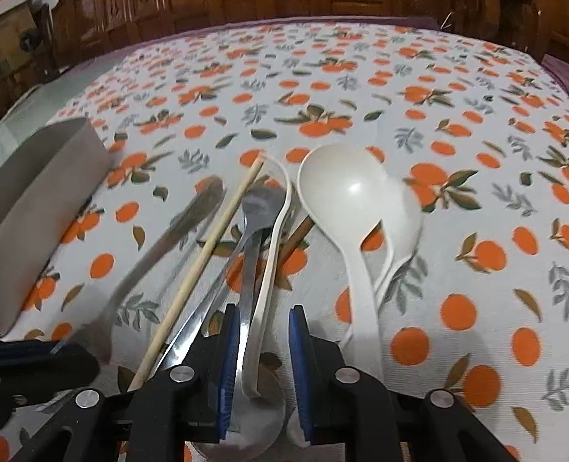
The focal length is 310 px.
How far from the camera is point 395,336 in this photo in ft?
0.44

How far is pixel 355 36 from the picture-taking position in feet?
1.36

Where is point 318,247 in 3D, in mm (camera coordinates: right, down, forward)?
(19, 9, 173)

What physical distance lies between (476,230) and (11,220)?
31.3 cm

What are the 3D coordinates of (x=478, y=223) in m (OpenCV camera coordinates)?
(0.122, -0.006, 0.167)

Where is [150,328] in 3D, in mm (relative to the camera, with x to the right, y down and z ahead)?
(-73, 53, 152)

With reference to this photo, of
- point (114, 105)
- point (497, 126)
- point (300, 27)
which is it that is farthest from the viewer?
point (300, 27)

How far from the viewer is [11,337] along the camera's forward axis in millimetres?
152

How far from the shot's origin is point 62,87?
23.35 inches

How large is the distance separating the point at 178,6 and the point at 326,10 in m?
0.66

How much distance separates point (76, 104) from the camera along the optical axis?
435 millimetres

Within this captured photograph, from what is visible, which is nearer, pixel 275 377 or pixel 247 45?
pixel 275 377

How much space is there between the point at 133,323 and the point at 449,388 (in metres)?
0.17

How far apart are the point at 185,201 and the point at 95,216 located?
84 mm

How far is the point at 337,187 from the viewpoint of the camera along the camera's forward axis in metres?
0.18

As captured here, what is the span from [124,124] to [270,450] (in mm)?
360

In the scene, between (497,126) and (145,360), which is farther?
(497,126)

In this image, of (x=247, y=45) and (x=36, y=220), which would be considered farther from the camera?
(x=247, y=45)

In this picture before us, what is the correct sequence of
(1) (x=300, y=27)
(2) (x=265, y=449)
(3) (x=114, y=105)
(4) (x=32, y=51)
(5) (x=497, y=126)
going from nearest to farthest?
1. (2) (x=265, y=449)
2. (5) (x=497, y=126)
3. (3) (x=114, y=105)
4. (1) (x=300, y=27)
5. (4) (x=32, y=51)

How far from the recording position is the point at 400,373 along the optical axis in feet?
0.40

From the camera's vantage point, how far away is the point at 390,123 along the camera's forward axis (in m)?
0.24

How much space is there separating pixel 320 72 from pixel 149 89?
243 mm

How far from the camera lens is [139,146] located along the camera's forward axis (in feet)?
0.91
